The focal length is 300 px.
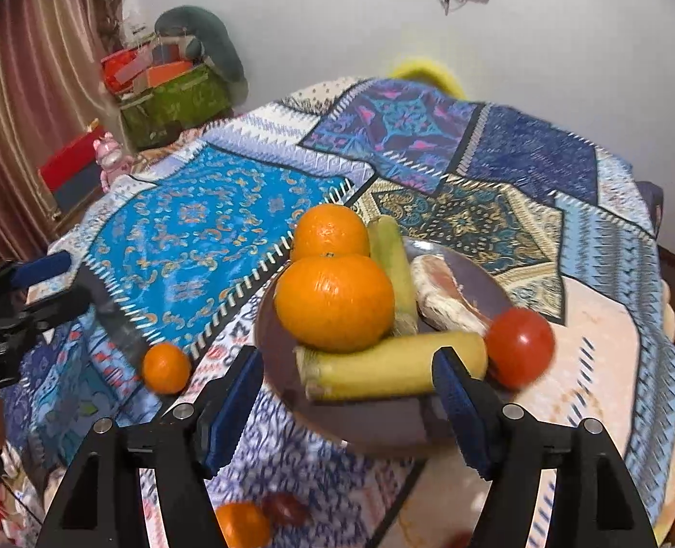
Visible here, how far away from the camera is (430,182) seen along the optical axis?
1.106 ft

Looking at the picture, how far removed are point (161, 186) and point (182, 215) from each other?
0.075 metres

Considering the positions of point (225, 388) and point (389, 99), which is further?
point (389, 99)

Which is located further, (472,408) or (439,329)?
(439,329)

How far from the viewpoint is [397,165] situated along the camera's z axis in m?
0.356

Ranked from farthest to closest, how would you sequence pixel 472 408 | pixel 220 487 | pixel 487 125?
pixel 487 125
pixel 220 487
pixel 472 408

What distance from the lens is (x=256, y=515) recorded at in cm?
12.1

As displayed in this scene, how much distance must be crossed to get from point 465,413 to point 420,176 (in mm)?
321

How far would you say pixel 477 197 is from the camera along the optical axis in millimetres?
304

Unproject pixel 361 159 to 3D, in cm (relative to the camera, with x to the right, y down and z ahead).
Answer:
(2.9, -14.3, 35.2)

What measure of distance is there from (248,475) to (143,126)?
1.571m

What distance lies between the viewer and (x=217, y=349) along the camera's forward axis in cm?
20.1

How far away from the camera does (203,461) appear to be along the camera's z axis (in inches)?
2.32

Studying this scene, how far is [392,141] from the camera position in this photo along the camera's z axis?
14.74 inches

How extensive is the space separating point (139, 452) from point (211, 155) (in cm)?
42.1

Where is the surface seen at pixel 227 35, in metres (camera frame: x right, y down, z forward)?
(-0.532, -1.135, 1.010)

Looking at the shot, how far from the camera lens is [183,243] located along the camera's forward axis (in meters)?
0.269

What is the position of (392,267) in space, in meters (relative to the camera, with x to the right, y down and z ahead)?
(0.038, -0.004, 0.206)

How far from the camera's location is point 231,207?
0.305 m

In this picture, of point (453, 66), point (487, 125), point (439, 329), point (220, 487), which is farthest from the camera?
point (453, 66)

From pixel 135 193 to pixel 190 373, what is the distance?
24.7 centimetres

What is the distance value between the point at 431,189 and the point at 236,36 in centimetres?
142.5

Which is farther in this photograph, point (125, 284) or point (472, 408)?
point (125, 284)
